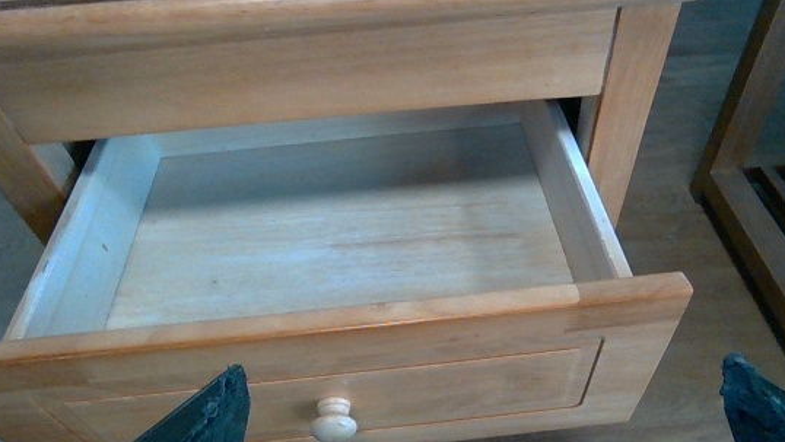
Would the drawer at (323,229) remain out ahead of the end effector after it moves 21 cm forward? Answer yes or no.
yes
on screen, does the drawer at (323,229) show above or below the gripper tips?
above
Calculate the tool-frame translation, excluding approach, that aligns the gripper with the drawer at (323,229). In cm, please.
left 9.4; down 15.2
